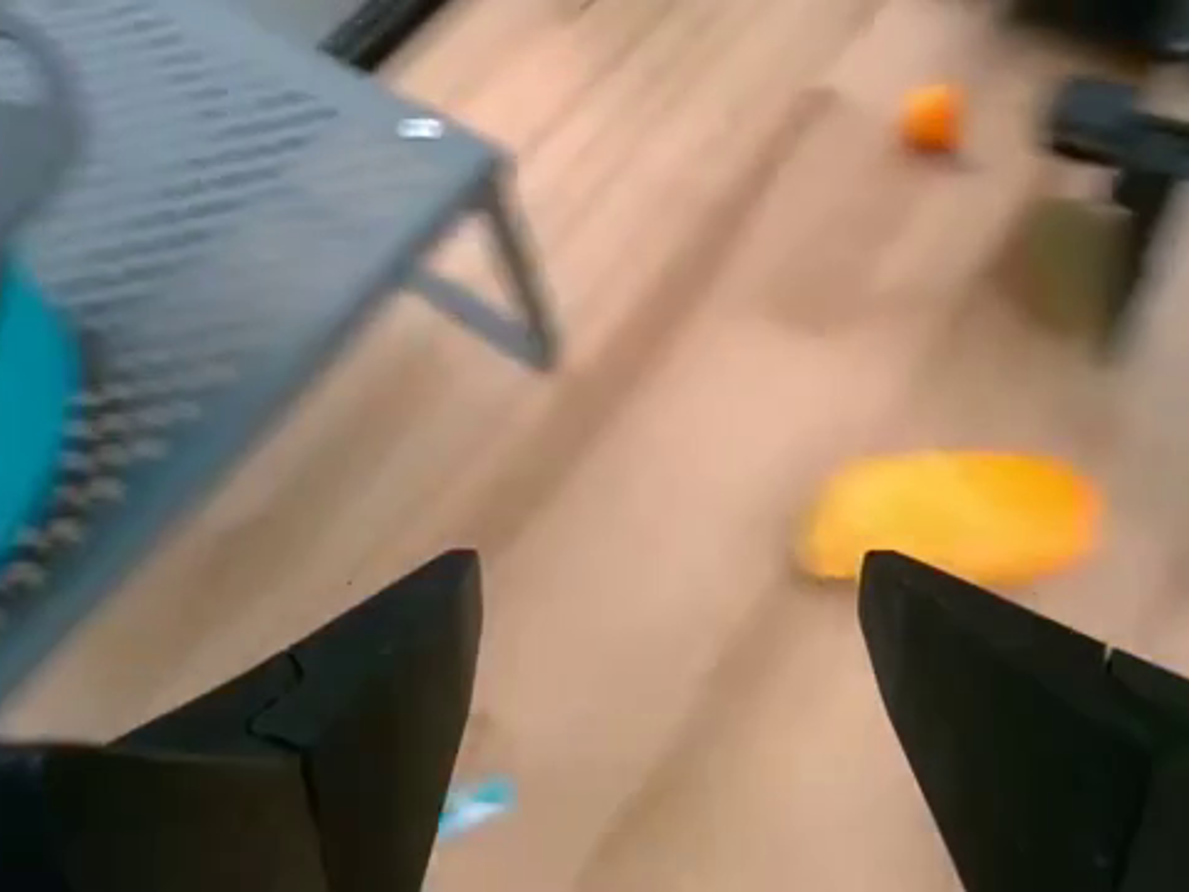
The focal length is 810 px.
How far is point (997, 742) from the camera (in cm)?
7.7
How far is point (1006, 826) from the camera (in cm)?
7.6
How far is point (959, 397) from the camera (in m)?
0.390
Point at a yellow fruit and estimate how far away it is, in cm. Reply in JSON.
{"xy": [949, 516], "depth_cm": 32.1}
